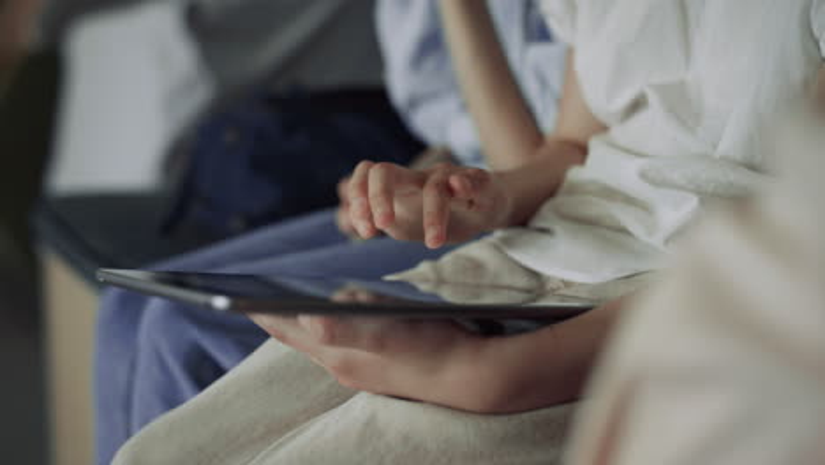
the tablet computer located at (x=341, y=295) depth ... 686mm.
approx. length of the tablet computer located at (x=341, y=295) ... 250mm.
